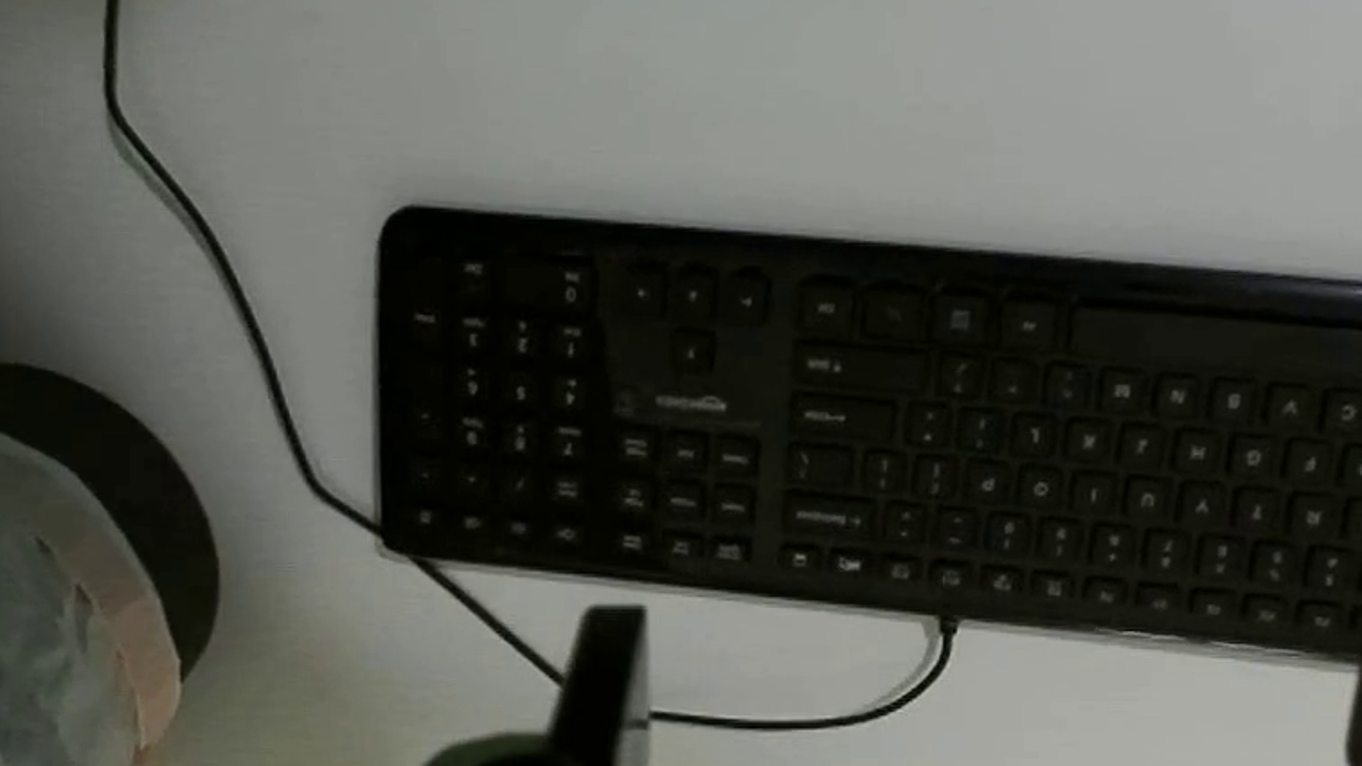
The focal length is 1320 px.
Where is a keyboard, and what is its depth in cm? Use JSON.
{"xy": [1226, 457], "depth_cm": 46.6}
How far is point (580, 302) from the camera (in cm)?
48.5
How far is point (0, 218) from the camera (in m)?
0.533
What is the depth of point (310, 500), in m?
0.552
